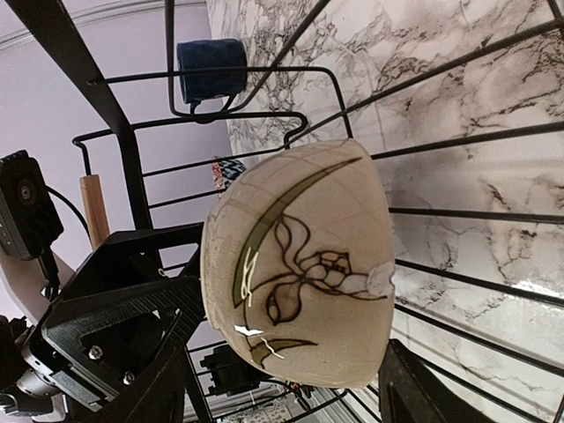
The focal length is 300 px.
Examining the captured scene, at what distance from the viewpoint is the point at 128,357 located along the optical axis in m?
0.124

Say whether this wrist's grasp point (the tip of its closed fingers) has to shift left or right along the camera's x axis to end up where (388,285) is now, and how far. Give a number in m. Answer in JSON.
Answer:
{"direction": "right", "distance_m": 0.035}

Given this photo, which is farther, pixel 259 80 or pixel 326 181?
pixel 259 80

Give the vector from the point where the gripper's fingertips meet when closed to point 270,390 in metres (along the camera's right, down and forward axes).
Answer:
(-0.014, 0.425, 0.610)

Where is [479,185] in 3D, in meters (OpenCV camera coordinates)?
(0.086, -0.010, 0.108)

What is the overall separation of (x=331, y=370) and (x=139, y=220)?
19.2cm

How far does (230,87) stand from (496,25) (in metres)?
0.355

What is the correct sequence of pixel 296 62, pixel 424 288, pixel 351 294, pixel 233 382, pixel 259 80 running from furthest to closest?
pixel 233 382, pixel 259 80, pixel 296 62, pixel 424 288, pixel 351 294

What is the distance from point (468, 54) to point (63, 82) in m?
0.747

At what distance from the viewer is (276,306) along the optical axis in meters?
0.092

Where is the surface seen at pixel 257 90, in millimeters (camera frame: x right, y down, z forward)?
(-21, -146, 352)

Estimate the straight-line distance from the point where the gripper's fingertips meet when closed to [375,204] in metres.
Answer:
0.062

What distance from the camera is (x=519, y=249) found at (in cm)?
9.3

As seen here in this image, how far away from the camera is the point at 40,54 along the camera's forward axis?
505mm

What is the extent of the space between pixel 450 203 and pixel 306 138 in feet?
0.512

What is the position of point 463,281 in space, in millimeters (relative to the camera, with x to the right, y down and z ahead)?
(91, 35, 124)

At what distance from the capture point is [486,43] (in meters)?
0.085

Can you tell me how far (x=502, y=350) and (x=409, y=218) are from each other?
8.7 centimetres

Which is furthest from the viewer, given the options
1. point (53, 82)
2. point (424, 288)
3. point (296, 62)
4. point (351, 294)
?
point (53, 82)

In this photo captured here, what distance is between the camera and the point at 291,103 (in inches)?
10.68

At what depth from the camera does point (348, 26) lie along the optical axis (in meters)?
0.162

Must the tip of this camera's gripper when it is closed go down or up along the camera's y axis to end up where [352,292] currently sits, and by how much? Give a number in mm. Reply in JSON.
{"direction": "up", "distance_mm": 26}

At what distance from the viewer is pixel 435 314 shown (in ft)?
0.483

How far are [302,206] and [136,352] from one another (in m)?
0.113

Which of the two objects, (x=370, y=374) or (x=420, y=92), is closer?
(x=370, y=374)

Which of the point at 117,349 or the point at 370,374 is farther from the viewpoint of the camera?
the point at 117,349

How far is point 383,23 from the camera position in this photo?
0.134 meters
